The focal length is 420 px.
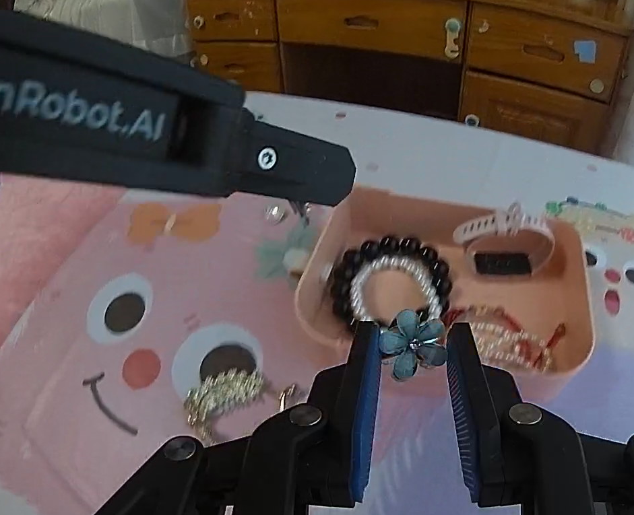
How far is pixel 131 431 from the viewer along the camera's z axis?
0.809ft

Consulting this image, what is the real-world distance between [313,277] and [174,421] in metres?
0.14

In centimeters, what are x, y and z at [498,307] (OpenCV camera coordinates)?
(12.3, 3.6, 26.4)

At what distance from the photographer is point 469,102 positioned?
0.85 metres

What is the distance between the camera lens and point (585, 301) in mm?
213

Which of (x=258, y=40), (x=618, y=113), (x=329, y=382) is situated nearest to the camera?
(x=329, y=382)

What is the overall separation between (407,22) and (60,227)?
2.642 ft

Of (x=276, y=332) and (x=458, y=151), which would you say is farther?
(x=458, y=151)

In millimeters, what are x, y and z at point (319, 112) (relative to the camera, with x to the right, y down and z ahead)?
(-1, -176, 483)

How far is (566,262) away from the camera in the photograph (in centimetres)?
26.1

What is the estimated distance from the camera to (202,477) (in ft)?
0.23

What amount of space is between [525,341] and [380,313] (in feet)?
0.33

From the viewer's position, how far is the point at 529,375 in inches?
7.38

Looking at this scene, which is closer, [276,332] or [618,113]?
[276,332]

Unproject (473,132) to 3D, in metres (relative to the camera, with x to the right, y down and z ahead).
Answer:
(0.171, -0.140, 0.422)

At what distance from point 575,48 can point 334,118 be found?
0.57 metres

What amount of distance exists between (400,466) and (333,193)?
0.556 ft

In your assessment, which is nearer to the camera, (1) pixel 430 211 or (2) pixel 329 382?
(2) pixel 329 382

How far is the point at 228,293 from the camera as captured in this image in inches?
12.40

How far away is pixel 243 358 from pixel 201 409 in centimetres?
4.8

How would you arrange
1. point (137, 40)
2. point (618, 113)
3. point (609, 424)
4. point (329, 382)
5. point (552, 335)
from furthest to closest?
point (137, 40) > point (618, 113) > point (552, 335) > point (609, 424) > point (329, 382)

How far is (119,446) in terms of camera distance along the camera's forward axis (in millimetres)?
240

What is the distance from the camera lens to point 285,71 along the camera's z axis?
1.06m
